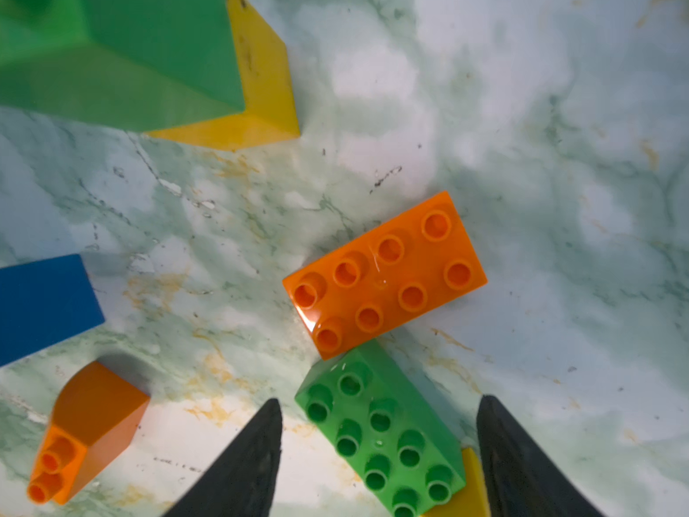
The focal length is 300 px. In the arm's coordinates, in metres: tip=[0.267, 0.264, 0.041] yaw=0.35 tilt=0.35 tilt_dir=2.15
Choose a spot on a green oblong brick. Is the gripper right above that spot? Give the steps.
Green oblong brick: at (381, 442)
Spot straight below the gripper: (375, 397)
Gap right in the picture ≈ 0.002 m
Gap up in the picture ≈ -0.016 m
Picture right, in the arm's axes = (cos(yaw), sin(yaw)) = (cos(0.35), sin(0.35)) = (0.939, 0.343)
Picture up, in the arm's axes = (-sin(yaw), cos(yaw)) = (-0.343, 0.939)
Move = gap right · picture right + gap up · picture up = 0.002 · (0.939, 0.343) + (-0.016) · (-0.343, 0.939) = (0.007, -0.014) m
Goal = tip + move = (0.267, 0.264) + (0.007, -0.014) = (0.274, 0.250) m
Distance to move = √(0.007² + (-0.014)²) = 0.016 m
Lined up (within 0.02 m)? 0.016 < 0.02, so yes
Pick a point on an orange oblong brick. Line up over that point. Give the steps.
Orange oblong brick: at (386, 273)
Spot straight below the gripper: (375, 397)
Gap right in the picture ≈ 0.003 m
Gap up in the picture ≈ 0.041 m
Picture right, in the arm's axes = (cos(yaw), sin(yaw)) = (cos(0.35), sin(0.35)) = (0.939, 0.343)
Picture up, in the arm's axes = (-sin(yaw), cos(yaw)) = (-0.343, 0.939)
Move = gap right · picture right + gap up · picture up = 0.003 · (0.939, 0.343) + 0.041 · (-0.343, 0.939) = (-0.011, 0.040) m
Goal = tip + move = (0.267, 0.264) + (-0.011, 0.040) = (0.256, 0.304) m
Distance to move = √((-0.011)² + 0.040²) = 0.041 m
Already lined up (within 0.02 m)? 0.041 ≥ 0.02, so no
